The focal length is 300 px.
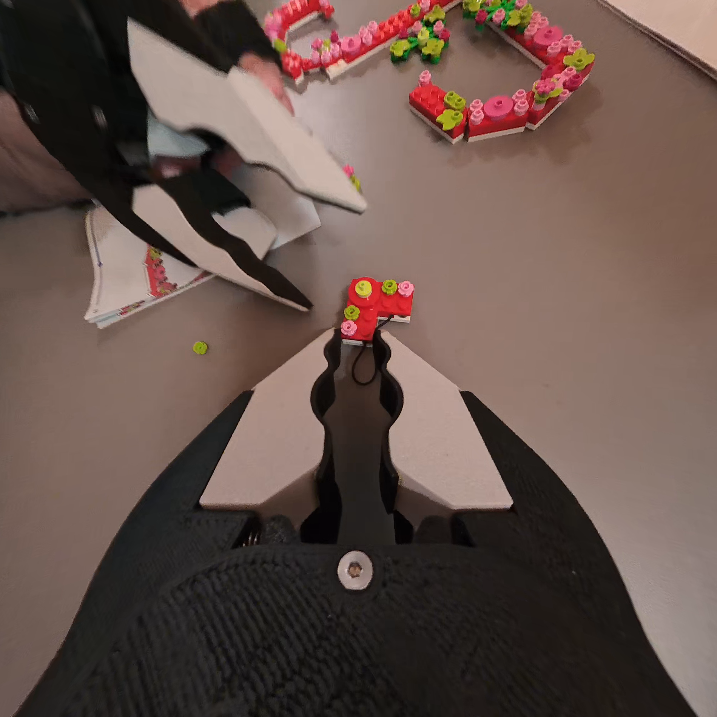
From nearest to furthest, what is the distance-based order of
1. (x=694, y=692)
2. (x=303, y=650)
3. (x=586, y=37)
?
1. (x=303, y=650)
2. (x=694, y=692)
3. (x=586, y=37)

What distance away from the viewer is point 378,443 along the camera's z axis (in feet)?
0.488

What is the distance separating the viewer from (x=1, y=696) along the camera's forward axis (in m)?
0.149

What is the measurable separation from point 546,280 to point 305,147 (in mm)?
129

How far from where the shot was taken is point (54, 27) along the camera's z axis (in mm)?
114

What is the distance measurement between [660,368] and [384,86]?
0.250 m

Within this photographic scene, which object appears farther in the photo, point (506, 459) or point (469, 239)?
point (469, 239)

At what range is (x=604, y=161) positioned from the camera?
0.168m

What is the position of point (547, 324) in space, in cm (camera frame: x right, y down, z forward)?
(9.2, -1.7, 14.9)

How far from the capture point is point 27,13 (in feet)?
0.374

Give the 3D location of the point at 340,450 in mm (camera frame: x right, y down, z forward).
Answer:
(-9, 46, 152)

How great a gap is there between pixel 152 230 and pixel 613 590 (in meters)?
0.217

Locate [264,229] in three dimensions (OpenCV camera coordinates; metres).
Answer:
(-0.059, -0.081, 0.192)

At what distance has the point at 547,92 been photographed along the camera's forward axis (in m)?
0.166

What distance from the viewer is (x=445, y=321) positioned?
0.526 feet

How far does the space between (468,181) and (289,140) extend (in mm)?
117

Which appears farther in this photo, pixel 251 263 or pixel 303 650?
pixel 251 263

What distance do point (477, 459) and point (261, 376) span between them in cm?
13.2

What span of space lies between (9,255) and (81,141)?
0.209 m

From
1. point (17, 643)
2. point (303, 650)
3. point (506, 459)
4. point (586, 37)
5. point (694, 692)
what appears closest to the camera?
point (303, 650)

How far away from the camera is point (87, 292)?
0.225m

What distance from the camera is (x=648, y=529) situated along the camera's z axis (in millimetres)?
117

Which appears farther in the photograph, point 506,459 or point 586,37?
point 586,37
